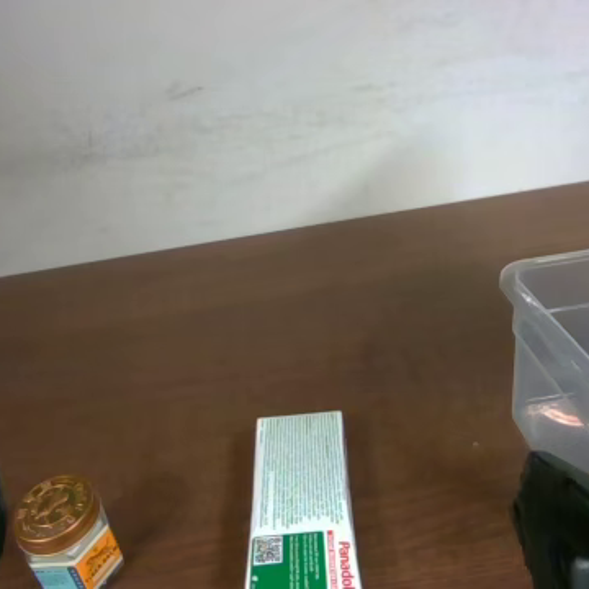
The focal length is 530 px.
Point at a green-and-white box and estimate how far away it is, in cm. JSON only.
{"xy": [301, 537], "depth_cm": 24.4}
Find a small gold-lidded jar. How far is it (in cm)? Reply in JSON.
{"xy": [64, 537], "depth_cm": 23.8}
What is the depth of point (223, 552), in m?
0.28
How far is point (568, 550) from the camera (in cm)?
8.1
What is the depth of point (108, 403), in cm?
39.6
